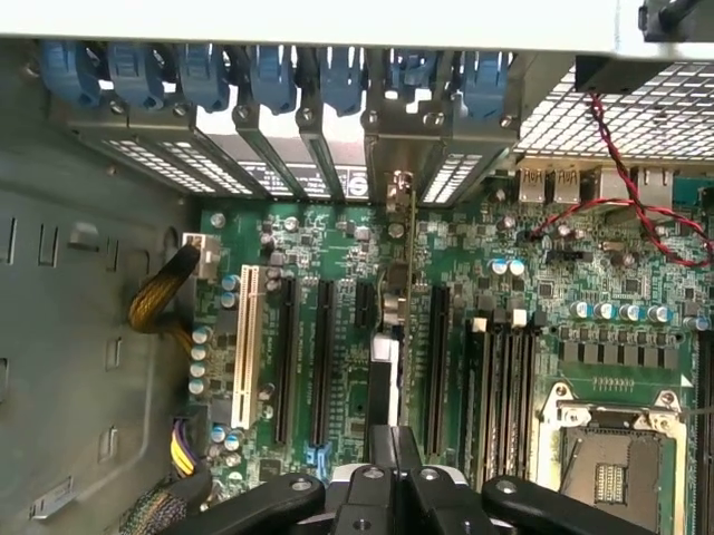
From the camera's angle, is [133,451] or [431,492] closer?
[431,492]

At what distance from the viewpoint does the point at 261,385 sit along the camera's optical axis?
0.24 m

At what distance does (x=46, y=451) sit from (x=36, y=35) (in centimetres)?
13.2

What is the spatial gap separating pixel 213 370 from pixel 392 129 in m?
0.17

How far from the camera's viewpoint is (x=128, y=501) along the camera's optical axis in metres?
0.20

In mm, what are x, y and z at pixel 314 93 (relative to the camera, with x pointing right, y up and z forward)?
(-13, 55, 134)

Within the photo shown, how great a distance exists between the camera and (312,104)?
0.14 metres

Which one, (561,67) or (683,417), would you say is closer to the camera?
(561,67)

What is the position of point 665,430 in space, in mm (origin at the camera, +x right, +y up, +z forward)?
(162, -83, 228)

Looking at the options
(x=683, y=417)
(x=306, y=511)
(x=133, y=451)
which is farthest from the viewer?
(x=683, y=417)

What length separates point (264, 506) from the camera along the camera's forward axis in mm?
93

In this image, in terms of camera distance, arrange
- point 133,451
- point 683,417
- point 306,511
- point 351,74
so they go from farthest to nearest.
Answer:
point 683,417 > point 133,451 > point 351,74 > point 306,511

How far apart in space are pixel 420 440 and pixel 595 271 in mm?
133

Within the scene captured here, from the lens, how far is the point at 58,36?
9.9 cm

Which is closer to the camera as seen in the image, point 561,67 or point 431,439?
point 561,67

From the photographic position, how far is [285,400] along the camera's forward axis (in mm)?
235

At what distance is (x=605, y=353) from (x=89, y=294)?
0.804 feet

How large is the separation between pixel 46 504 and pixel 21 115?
13.1 centimetres

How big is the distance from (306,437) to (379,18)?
210 mm

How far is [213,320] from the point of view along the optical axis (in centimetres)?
24.7

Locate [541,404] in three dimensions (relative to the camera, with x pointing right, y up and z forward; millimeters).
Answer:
(101, -71, 237)

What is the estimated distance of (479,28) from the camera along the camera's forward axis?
3.70 inches

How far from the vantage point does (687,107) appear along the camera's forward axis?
149 millimetres
